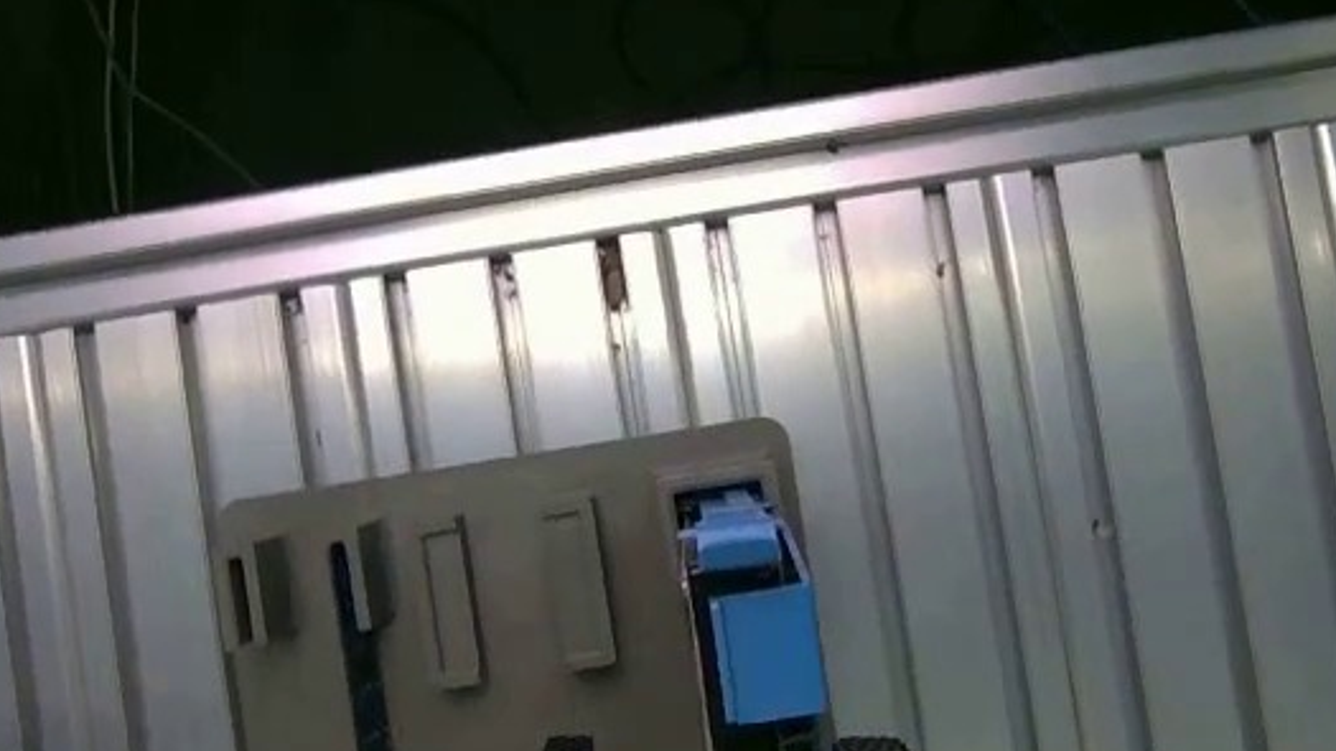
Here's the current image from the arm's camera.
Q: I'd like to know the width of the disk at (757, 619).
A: ~22 mm
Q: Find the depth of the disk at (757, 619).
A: ~203 mm
